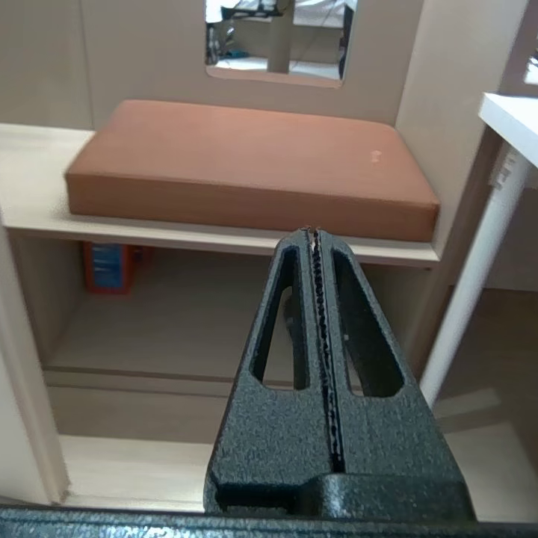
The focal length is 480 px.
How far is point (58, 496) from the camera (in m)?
0.88
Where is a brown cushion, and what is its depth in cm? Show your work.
Pixel: (184, 163)
Opposite edges: (78, 154), (426, 182)
Size in the image = √((426 − 78)² + (182 − 154)²) = 349 px
Physical size ≈ 68.1 cm
Depth = focal length × physical size / size in the image = 480 × 68.1 / 349 = 93.7 cm
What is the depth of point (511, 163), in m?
0.71
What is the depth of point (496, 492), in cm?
99.7
